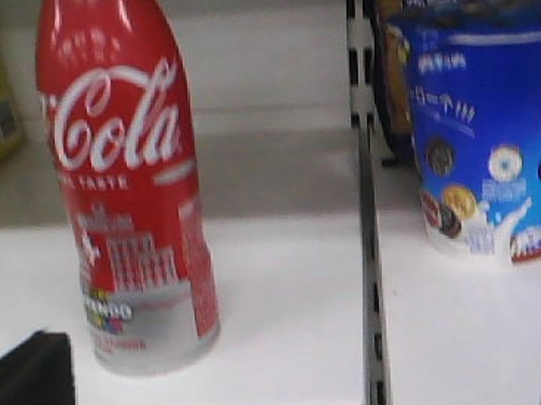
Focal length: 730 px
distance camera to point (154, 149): 254 mm
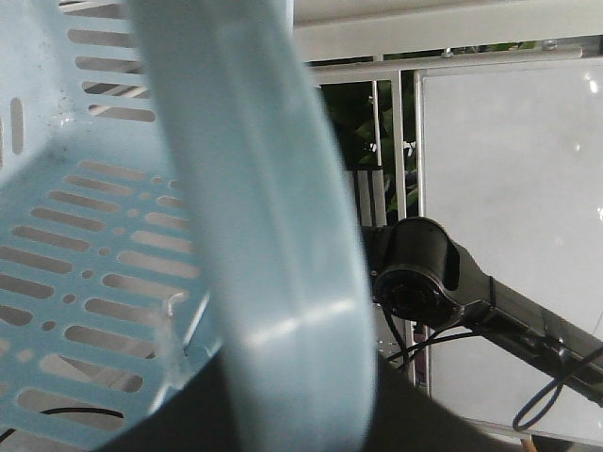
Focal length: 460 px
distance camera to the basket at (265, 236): 62 mm
